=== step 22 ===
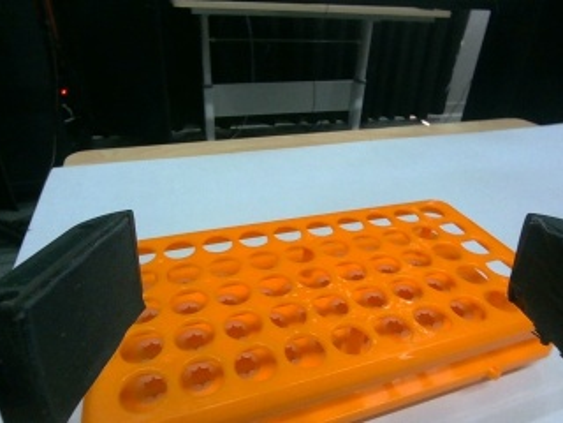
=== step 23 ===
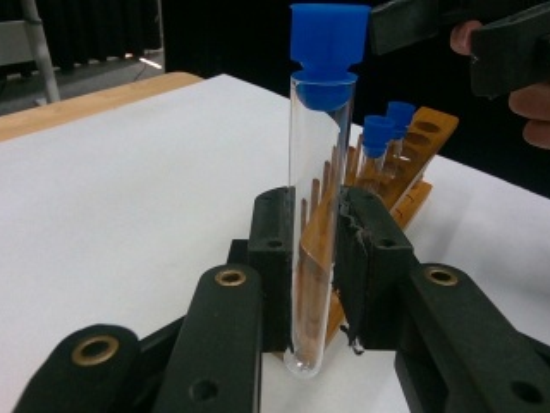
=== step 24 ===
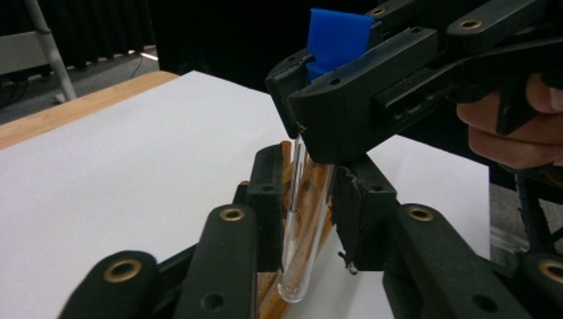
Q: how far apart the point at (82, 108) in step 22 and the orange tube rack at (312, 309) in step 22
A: Around 1996 millimeters
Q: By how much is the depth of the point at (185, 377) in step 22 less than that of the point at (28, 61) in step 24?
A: 1226 millimeters
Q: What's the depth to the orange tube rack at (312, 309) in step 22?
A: Around 192 millimeters
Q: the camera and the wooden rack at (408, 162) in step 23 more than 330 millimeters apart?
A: No
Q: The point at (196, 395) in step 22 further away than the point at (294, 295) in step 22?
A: No
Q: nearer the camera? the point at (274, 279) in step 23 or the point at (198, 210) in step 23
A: The point at (274, 279) in step 23
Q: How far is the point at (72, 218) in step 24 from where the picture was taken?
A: Around 258 millimeters
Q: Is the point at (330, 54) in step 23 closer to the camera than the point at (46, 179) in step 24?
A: Yes
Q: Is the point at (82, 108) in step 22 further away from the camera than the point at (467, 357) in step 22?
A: Yes
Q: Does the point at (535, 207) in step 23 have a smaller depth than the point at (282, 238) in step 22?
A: No
